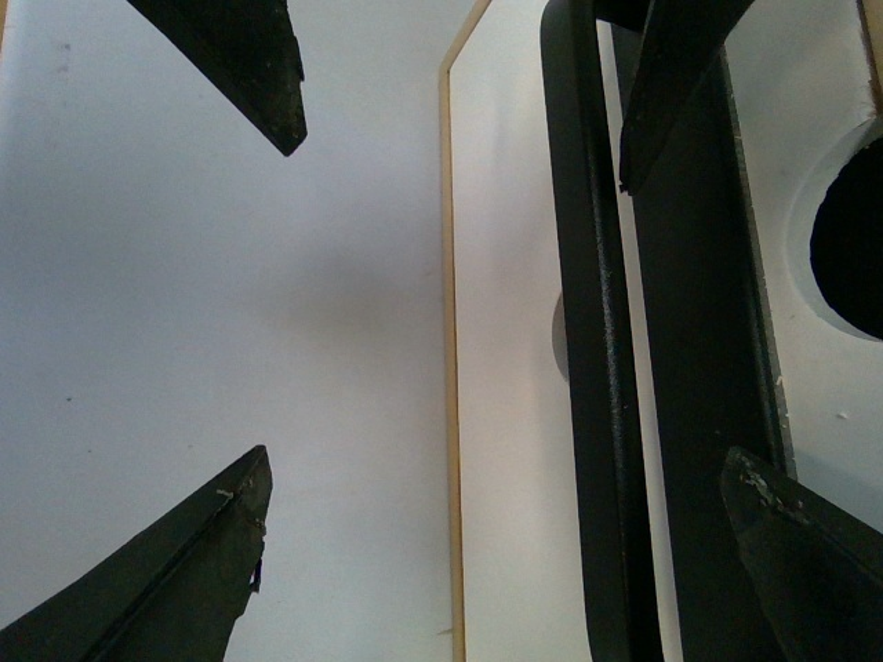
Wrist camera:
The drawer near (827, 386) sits 62 mm from the gripper's fingertips.
